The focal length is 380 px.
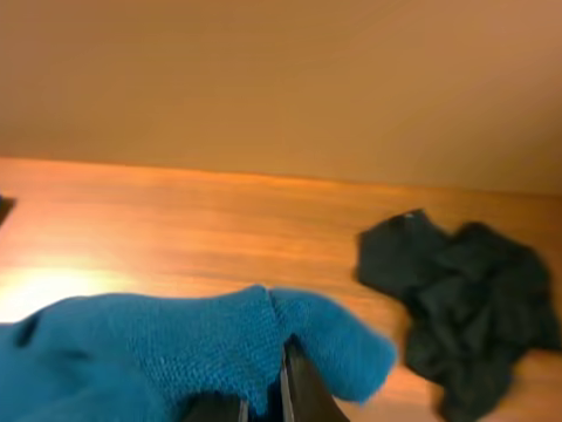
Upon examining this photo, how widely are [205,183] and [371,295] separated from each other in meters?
0.375

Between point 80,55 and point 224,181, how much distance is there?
32.0 centimetres

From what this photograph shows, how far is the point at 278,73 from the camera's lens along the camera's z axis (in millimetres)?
555

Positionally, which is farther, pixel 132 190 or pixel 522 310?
pixel 132 190

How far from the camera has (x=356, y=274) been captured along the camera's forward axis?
2.076ft

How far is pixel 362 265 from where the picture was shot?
0.635m

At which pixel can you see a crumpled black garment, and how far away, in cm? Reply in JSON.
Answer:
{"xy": [463, 292], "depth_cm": 55.1}

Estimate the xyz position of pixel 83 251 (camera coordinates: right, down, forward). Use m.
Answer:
(-0.348, 0.071, 0.659)

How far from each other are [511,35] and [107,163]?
72.1 centimetres

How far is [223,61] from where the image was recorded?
0.546 m

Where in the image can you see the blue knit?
(159, 345)

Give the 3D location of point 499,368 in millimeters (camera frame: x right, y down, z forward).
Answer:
(296, 213, 518)

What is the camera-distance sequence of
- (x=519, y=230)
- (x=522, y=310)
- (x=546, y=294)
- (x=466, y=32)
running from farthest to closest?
(x=519, y=230) > (x=546, y=294) > (x=522, y=310) > (x=466, y=32)

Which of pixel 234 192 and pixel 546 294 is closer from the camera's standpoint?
pixel 546 294

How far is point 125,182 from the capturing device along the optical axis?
74.8cm

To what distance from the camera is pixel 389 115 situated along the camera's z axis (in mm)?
602

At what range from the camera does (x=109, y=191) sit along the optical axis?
0.735 m

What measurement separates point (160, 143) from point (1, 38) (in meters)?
0.280

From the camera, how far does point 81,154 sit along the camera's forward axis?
755mm
